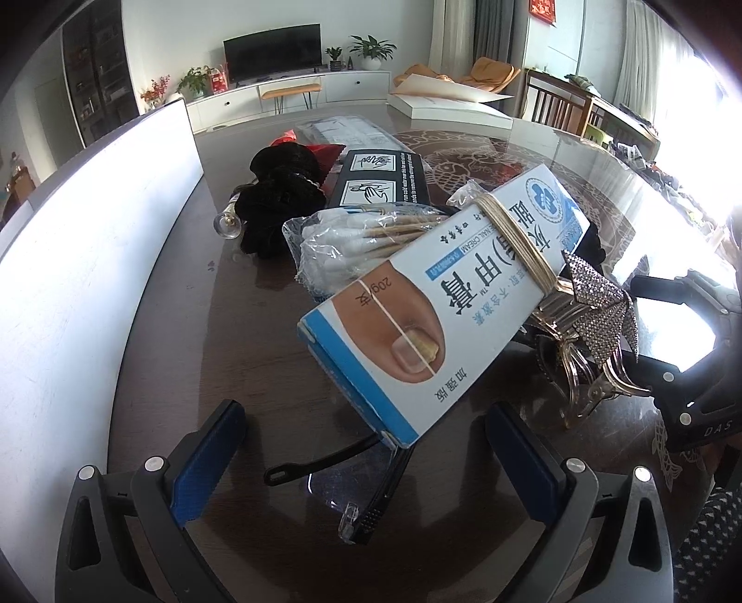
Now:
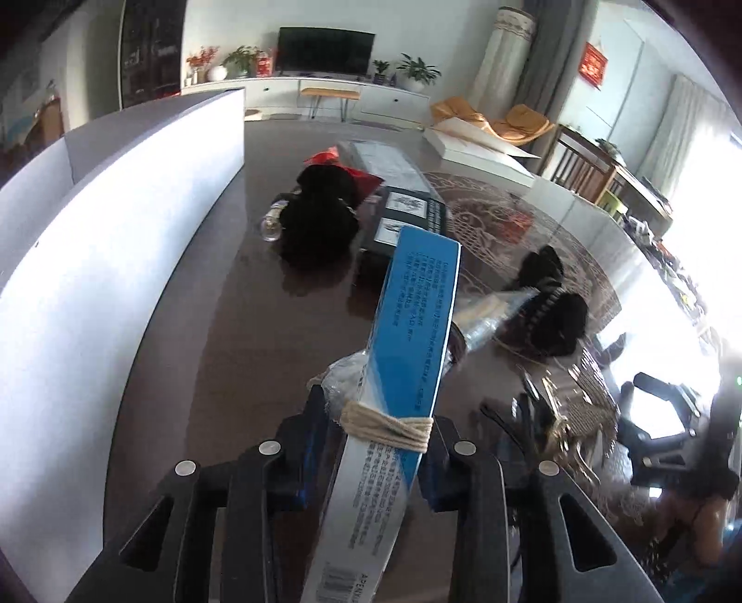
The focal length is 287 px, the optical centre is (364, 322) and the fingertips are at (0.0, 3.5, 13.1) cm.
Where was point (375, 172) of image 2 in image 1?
[336, 142]
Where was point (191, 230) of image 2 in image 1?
[155, 251]
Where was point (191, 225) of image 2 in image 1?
[154, 245]
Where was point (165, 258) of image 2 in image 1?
[131, 285]
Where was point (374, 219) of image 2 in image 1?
[339, 185]
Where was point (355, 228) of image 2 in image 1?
[321, 202]
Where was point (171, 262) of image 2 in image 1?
[138, 287]
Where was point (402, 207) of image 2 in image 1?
[368, 165]
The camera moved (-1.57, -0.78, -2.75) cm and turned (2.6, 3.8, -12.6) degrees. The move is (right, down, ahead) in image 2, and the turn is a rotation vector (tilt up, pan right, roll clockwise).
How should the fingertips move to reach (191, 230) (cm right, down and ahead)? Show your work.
Match in image 1: (155, 251)
Lens distortion: too large to triangulate
Estimated depth ≈ 19.4 cm
Right of the camera ≈ -14.0 cm
Down from the camera ≈ -7.5 cm
Offset = (right, down, depth) - fingertips = (-14.0, -7.5, 19.4) - (0.0, 3.5, 13.1) = (-14.0, -11.0, 6.3) cm
Would the fingertips close on that exact spot? no
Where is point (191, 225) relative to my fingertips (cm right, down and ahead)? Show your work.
Match in image 1: (154, 245)
Lens distortion: too large to triangulate
Estimated depth ≈ 19.0 cm
Right of the camera ≈ -13.9 cm
Down from the camera ≈ -7.8 cm
Offset = (right, down, depth) - fingertips = (-13.9, -7.8, 19.0) - (0.0, 3.5, 13.1) = (-13.9, -11.3, 5.9) cm
Would the fingertips close on that exact spot? no
